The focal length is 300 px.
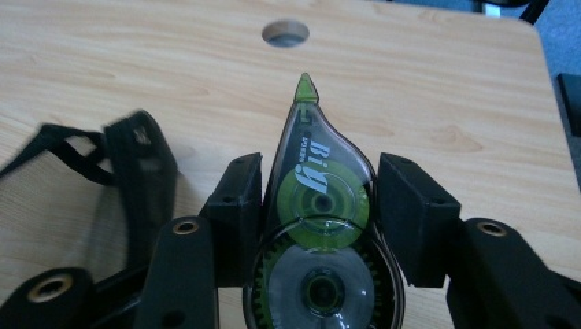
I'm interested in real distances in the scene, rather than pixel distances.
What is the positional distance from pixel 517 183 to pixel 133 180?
0.25m

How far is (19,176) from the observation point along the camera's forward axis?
225 mm

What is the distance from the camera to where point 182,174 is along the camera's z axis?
22.1cm

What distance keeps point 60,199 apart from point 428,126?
283 mm

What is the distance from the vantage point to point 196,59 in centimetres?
29.3

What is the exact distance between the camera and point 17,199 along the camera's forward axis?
21.4 cm

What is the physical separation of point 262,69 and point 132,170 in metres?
0.17

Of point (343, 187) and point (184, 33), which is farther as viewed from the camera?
point (184, 33)

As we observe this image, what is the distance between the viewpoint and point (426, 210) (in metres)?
0.07

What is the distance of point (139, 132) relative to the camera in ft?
0.54

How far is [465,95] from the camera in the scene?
257 millimetres

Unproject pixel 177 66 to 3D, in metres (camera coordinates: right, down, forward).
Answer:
(-0.110, -0.095, 0.289)

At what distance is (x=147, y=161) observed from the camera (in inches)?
6.18

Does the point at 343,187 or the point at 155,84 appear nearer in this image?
the point at 343,187

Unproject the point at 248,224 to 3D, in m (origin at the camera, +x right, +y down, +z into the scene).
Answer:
(-0.011, 0.016, 0.078)

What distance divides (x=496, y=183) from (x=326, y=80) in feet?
0.52

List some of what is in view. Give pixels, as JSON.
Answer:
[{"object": "clear correction tape dispenser", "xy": [318, 206]}]

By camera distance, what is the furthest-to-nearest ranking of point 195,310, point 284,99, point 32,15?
point 32,15 → point 284,99 → point 195,310
